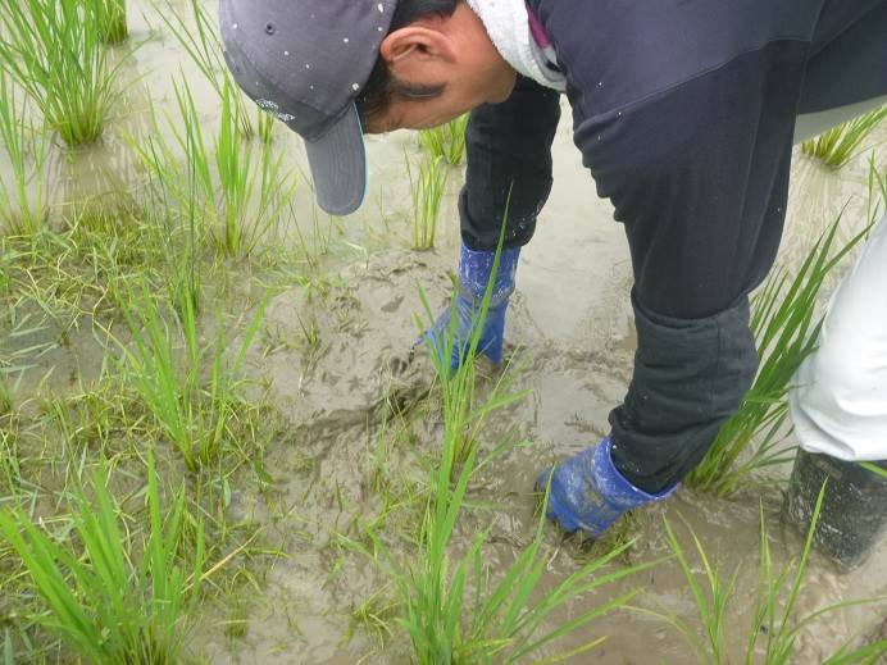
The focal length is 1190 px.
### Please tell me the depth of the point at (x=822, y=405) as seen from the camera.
4.5 feet

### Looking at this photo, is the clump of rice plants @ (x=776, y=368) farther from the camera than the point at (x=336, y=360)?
no

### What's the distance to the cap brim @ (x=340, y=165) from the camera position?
4.3 feet

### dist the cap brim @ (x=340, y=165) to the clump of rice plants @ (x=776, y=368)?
1.9 feet

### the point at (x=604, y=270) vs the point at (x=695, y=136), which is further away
the point at (x=604, y=270)

